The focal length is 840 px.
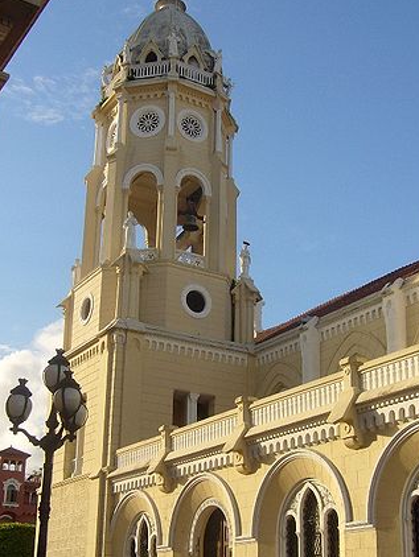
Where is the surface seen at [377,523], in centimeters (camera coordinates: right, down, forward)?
(352, 514, 1738)

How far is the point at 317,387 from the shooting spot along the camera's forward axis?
2007cm

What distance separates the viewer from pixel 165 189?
34.2 meters

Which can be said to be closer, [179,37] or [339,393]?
[339,393]

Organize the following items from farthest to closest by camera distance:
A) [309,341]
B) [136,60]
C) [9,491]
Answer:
[9,491] > [136,60] > [309,341]

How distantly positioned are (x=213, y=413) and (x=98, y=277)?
6935 millimetres

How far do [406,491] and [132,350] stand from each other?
1478 cm

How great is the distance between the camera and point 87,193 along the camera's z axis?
121 feet

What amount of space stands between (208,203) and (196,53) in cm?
701

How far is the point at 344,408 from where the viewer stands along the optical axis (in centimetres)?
1829

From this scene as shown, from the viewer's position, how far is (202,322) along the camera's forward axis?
32994 mm

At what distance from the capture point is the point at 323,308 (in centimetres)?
3335

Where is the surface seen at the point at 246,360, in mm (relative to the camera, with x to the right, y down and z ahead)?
(1458, 3254, 33070)

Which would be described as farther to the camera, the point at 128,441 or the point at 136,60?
the point at 136,60

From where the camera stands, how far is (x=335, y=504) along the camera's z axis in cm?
1909

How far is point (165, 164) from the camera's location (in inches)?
1353

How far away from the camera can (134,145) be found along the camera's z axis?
116 feet

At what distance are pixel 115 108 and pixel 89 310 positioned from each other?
31.1ft

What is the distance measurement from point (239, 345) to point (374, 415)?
15.4 meters

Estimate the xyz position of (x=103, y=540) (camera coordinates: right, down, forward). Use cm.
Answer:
(-357, 885, 2807)

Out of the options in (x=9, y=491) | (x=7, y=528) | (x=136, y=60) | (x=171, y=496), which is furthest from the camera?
(x=9, y=491)

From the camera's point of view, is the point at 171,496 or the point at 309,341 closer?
the point at 171,496

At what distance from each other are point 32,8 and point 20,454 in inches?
2812
